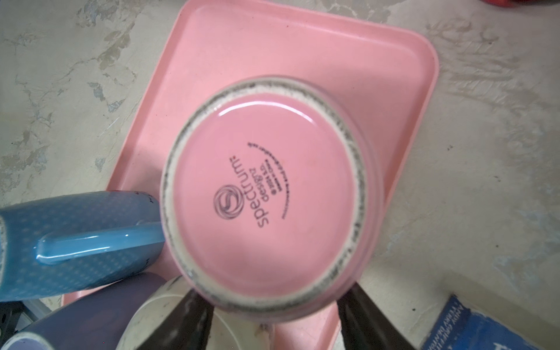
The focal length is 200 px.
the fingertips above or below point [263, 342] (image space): above
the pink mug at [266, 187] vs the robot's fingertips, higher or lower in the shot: higher
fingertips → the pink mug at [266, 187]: 5 cm
